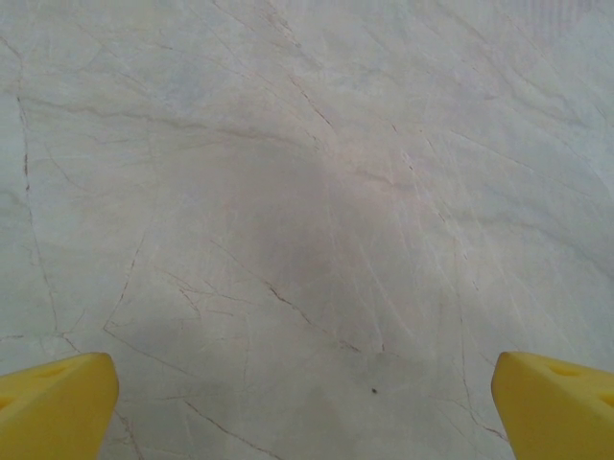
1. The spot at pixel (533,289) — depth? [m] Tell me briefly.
The depth of the spot at pixel (533,289) is 0.197 m.
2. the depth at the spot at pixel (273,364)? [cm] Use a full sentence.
In this image, the depth of the spot at pixel (273,364) is roughly 14.7 cm.
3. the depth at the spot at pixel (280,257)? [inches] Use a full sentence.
The spot at pixel (280,257) appears at a camera distance of 6.6 in.
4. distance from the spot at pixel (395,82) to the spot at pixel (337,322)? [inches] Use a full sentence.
The straight-line distance between the spot at pixel (395,82) and the spot at pixel (337,322) is 6.3 in.
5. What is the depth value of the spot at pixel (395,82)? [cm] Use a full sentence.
The range from the camera to the spot at pixel (395,82) is 23.8 cm.
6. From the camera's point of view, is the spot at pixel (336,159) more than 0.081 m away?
Yes
